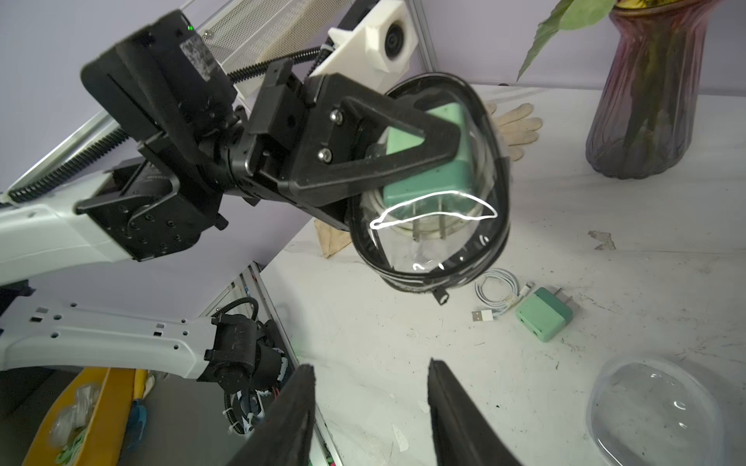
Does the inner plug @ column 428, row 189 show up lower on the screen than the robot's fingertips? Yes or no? No.
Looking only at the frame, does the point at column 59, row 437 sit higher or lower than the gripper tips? Lower.
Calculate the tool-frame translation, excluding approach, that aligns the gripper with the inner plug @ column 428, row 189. Right: 2.6 cm / up: 5.0 cm.
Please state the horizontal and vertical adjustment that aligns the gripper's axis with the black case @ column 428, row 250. Right: 2.6 cm / up: 2.6 cm.
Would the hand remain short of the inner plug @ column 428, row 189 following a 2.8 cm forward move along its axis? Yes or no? Yes.
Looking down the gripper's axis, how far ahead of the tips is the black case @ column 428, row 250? 3.9 cm.
